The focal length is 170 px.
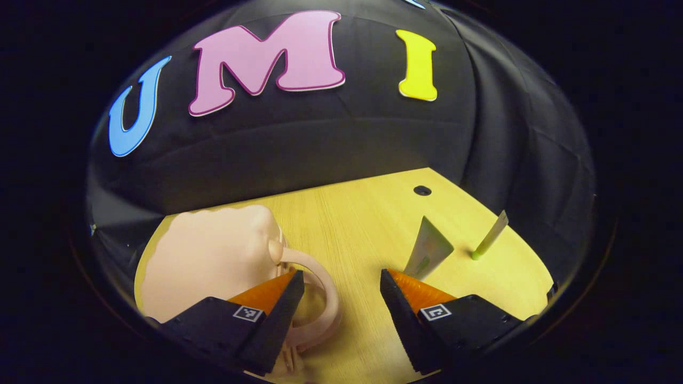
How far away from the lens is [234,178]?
0.398 meters

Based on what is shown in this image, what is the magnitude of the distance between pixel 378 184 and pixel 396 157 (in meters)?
0.109

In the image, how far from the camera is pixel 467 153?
54.3 cm

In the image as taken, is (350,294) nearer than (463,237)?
Yes

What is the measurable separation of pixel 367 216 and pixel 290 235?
0.179 m

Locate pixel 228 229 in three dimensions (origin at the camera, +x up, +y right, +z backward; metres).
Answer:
(-0.050, -0.144, -0.180)

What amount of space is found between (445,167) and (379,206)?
37.9cm

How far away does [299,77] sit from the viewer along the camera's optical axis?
0.876 ft

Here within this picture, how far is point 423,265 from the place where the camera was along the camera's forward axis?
0.556ft

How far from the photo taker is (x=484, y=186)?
21.16 inches

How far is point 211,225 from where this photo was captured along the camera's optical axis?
0.183 m

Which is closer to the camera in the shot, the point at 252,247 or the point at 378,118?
the point at 252,247

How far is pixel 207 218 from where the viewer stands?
195mm

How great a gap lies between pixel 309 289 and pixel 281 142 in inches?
13.91

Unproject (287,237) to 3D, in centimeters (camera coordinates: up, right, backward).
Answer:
(-10.2, -11.3, -33.7)

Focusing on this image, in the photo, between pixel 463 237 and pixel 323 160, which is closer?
pixel 463 237

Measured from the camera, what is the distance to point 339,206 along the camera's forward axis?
0.419 metres
